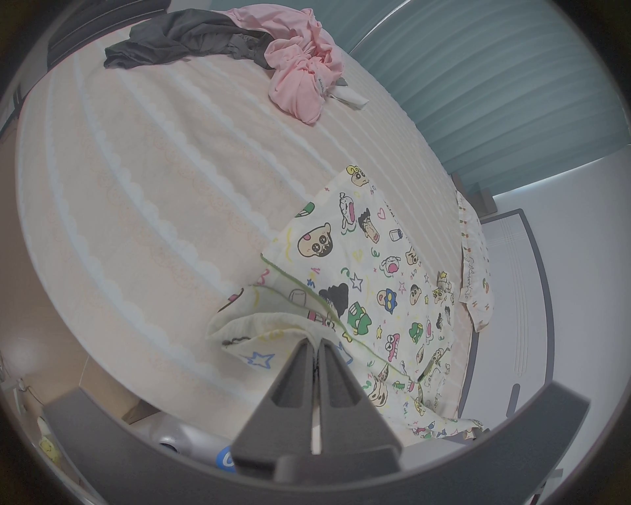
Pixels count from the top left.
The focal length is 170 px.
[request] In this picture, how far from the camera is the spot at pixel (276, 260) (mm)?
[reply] Around 181 mm
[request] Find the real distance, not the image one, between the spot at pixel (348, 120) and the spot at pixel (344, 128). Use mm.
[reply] Around 54 mm
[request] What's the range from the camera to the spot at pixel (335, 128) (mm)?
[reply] Around 309 mm
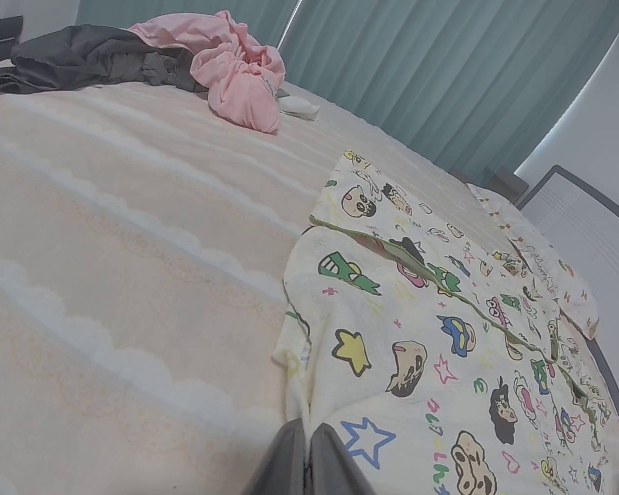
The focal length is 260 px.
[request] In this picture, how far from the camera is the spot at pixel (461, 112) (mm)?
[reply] Around 1359 mm
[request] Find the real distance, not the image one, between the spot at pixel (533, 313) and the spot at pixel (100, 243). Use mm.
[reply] Around 560 mm
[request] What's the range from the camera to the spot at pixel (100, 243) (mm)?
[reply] Around 118 mm
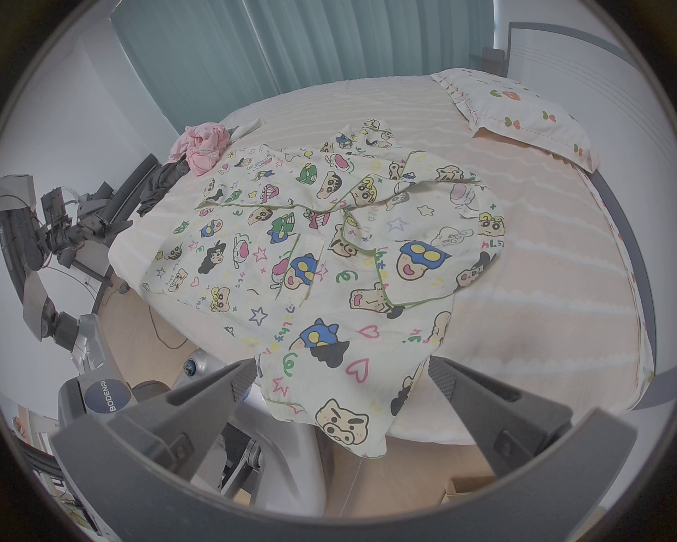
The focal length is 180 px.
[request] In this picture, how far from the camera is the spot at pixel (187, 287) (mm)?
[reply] Around 260 mm
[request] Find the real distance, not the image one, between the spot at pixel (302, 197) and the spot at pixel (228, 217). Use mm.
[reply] Around 155 mm
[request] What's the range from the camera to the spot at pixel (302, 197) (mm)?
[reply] Around 280 mm
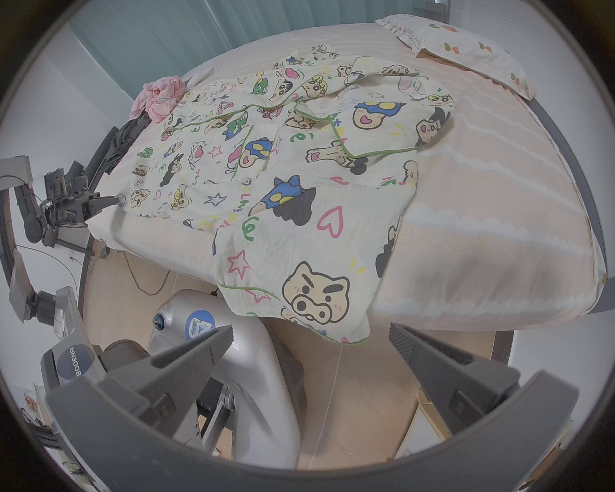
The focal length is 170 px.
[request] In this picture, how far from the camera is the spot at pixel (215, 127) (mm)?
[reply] Around 221 mm
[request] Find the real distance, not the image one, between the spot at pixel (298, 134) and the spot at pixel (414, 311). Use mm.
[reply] Around 197 mm
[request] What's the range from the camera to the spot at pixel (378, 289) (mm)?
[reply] Around 121 mm
